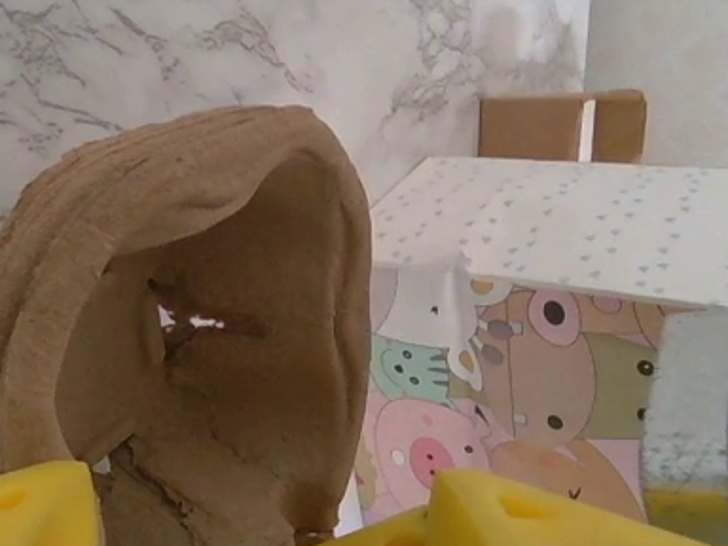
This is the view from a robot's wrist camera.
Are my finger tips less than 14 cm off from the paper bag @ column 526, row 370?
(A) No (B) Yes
A
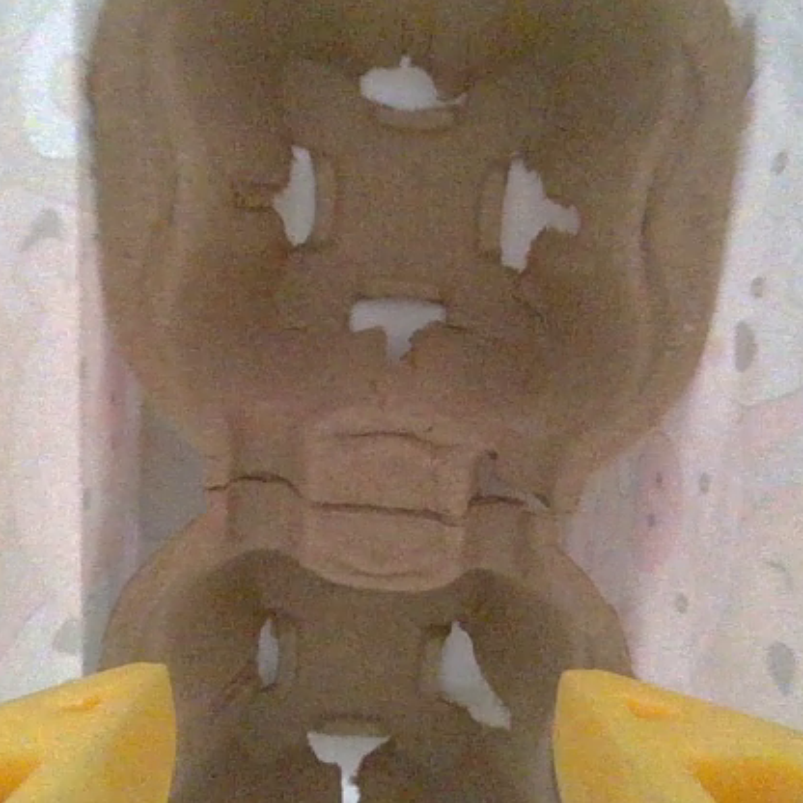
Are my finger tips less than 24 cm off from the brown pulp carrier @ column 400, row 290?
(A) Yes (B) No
A
